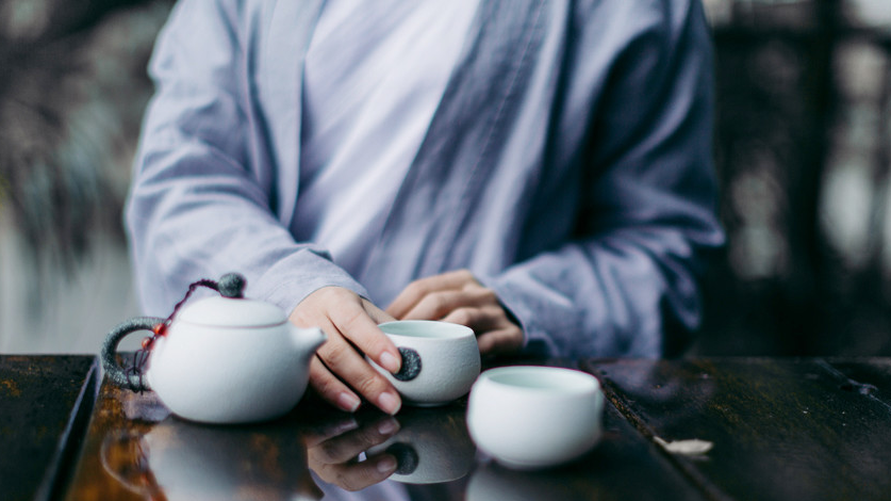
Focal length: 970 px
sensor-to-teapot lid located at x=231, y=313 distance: 62.5 centimeters.
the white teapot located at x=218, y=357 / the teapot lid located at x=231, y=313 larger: The white teapot.
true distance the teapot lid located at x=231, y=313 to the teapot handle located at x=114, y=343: 12.6 centimeters.
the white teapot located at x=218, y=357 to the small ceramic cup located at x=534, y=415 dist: 20.5 centimeters.
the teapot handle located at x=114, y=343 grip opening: 4.3 centimeters.
